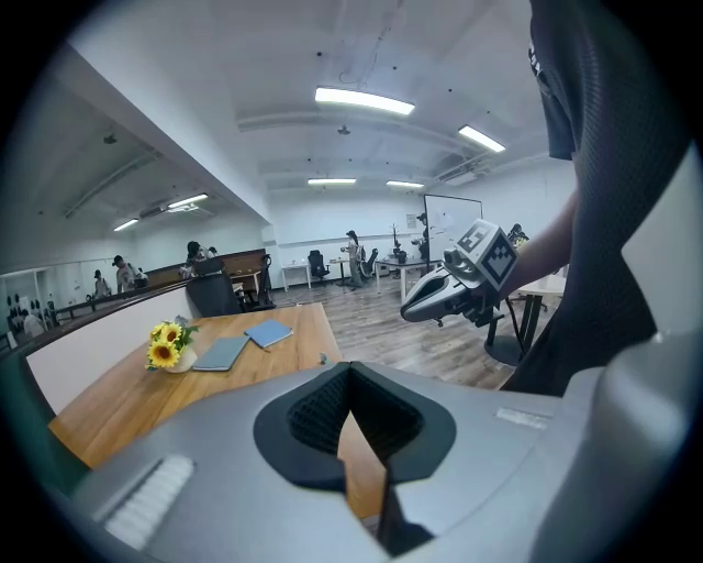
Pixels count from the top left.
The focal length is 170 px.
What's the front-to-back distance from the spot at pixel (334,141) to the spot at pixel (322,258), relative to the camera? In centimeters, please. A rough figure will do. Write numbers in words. Two hundred ten centimetres.
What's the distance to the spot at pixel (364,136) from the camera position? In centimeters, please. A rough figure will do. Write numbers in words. Two hundred eighty centimetres.
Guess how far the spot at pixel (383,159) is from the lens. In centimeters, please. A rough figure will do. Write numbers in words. Three hundred seventy-three centimetres.
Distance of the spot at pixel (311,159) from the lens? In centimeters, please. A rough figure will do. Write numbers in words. Three hundred thirty-eight centimetres.
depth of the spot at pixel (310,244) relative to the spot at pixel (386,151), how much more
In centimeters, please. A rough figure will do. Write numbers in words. One hundred fifty-three centimetres.
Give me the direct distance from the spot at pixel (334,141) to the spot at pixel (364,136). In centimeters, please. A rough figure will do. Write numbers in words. Sixty-two centimetres.
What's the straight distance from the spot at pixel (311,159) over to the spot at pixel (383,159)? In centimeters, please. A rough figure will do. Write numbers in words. One hundred eighty-five centimetres.
